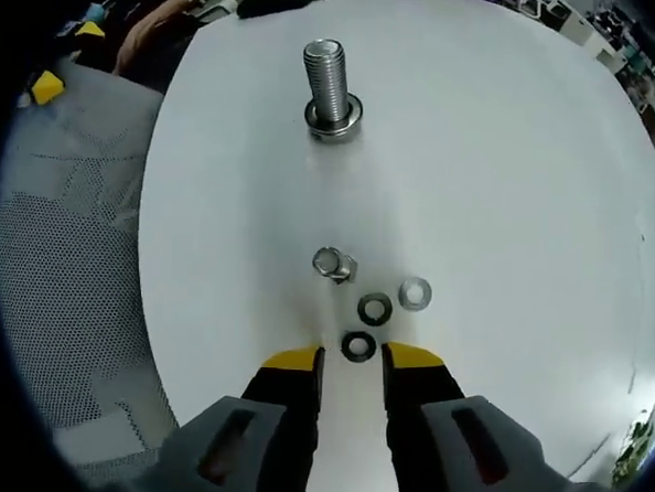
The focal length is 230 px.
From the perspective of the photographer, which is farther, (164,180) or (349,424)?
(164,180)

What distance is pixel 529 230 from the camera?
0.120 meters

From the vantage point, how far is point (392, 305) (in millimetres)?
128

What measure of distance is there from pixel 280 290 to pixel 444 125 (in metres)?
0.163

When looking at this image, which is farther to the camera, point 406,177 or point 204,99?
point 204,99

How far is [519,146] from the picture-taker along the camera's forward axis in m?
0.127

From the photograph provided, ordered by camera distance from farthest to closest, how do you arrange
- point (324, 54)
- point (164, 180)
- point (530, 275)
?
point (164, 180) → point (530, 275) → point (324, 54)

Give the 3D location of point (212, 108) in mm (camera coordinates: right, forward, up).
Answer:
(-111, 170, 127)

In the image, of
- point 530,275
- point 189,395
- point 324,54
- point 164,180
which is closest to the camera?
point 324,54

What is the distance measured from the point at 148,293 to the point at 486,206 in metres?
0.273

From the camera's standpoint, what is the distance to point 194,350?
5.61 inches

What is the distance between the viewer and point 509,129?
130 mm

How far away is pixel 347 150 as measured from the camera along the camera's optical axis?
14.4 cm

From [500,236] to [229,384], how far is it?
215mm

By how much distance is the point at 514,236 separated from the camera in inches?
4.78

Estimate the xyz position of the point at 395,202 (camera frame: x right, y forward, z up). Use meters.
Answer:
(0.041, 0.136, 0.027)

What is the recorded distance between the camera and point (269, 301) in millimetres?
139

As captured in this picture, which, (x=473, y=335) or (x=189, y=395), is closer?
(x=473, y=335)

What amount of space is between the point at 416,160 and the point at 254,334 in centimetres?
15.6

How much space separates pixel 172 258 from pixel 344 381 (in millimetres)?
154

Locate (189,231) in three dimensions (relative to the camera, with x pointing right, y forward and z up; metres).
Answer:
(-0.106, 0.154, 0.011)

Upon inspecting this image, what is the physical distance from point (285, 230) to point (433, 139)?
4.70 inches

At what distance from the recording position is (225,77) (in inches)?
6.90
